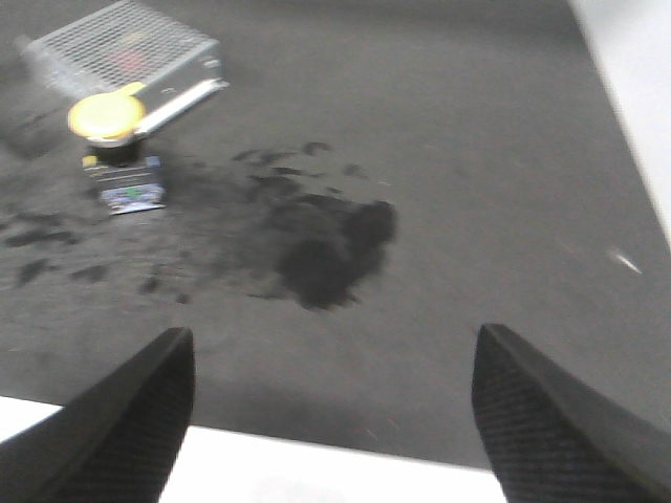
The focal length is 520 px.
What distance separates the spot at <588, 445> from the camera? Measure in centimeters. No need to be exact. 7 centimeters
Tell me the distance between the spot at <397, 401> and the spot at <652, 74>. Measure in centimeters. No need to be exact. 35 centimeters
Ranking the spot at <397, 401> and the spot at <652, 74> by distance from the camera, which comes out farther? the spot at <652, 74>
